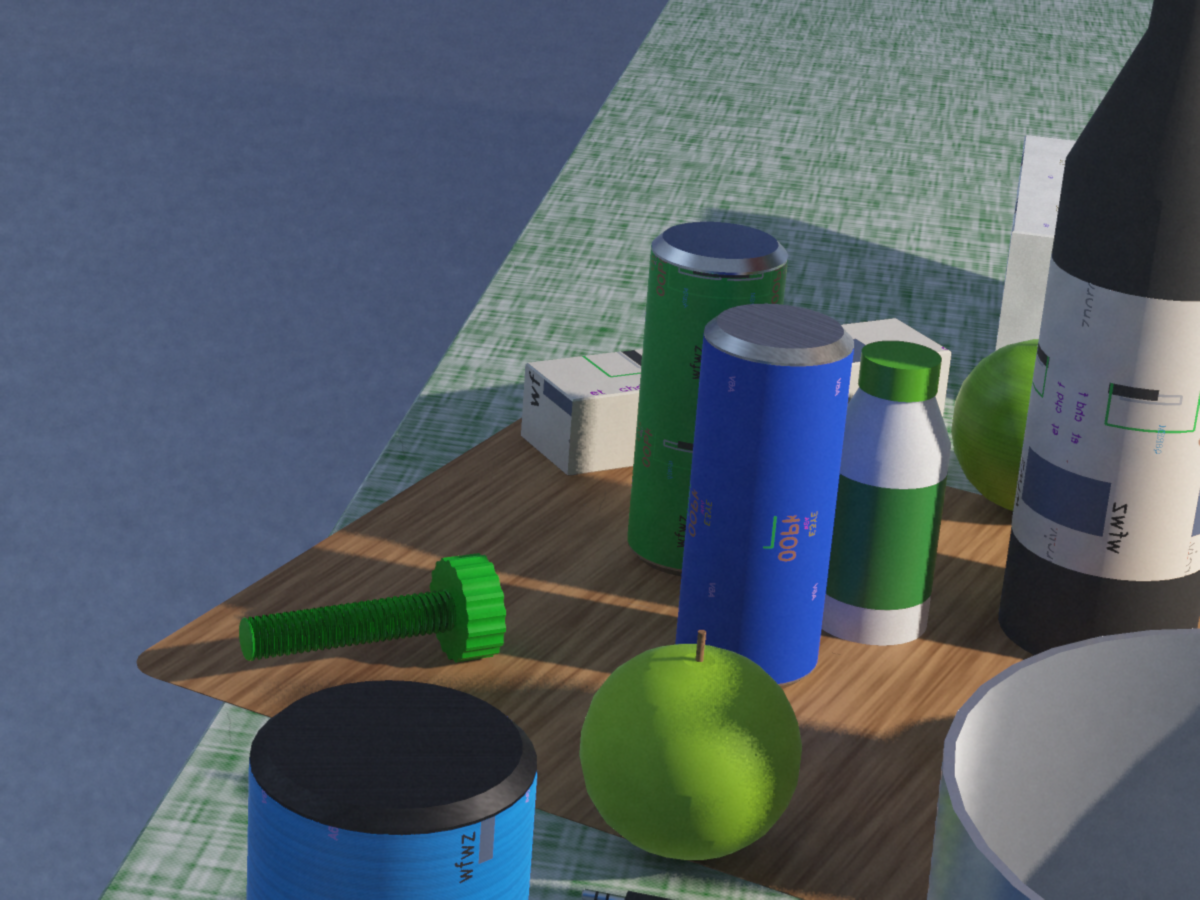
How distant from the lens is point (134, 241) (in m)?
3.336

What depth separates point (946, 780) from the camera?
636 millimetres

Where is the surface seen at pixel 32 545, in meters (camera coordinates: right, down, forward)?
(-0.559, 0.094, 2.474)

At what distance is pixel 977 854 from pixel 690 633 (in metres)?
0.314

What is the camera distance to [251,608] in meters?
0.948

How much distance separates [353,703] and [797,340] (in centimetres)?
26.8

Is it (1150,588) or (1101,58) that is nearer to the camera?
(1150,588)

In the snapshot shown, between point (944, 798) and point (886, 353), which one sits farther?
point (886, 353)

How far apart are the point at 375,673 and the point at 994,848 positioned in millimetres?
275

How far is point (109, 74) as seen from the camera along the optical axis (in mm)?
4092

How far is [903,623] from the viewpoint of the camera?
956 millimetres

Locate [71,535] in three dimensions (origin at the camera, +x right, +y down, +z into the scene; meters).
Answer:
(-0.526, 0.085, 2.501)

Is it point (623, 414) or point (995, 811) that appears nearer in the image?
point (995, 811)

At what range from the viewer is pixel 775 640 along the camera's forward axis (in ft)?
2.964

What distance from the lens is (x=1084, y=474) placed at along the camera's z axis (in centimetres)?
92.2

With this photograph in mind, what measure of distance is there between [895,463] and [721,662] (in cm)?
16.3

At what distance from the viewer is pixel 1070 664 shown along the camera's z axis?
0.711m

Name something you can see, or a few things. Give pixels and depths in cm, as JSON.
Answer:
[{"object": "can", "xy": [765, 484], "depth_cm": 87.8}, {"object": "bolt", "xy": [443, 612], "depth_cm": 90.8}]
